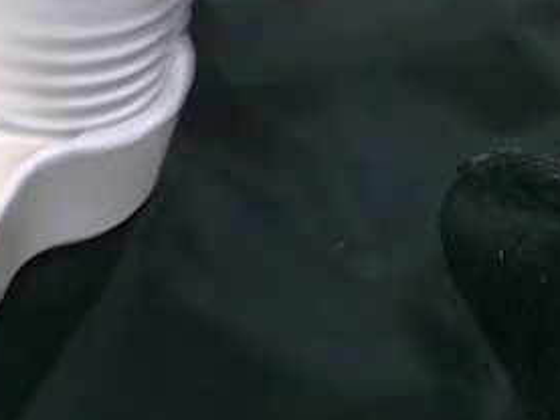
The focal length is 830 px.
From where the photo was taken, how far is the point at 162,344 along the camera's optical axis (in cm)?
18.4

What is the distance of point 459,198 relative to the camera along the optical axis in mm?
104

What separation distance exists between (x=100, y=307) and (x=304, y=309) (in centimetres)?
4.8

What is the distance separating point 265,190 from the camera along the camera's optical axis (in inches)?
8.54

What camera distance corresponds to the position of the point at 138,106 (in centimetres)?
15.9

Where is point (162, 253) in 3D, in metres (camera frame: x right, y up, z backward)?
(-0.028, -0.010, -0.197)

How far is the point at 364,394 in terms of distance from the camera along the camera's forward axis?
0.189 metres

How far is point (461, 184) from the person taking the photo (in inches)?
4.10

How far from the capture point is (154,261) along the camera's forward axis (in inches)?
7.69

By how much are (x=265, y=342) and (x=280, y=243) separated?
0.028 metres

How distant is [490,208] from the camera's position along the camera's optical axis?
9.4 centimetres

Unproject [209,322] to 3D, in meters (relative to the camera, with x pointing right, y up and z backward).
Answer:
(-0.016, -0.025, -0.190)

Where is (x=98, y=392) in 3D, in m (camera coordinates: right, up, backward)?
(-0.038, -0.038, -0.173)

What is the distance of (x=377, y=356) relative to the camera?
19.6 cm
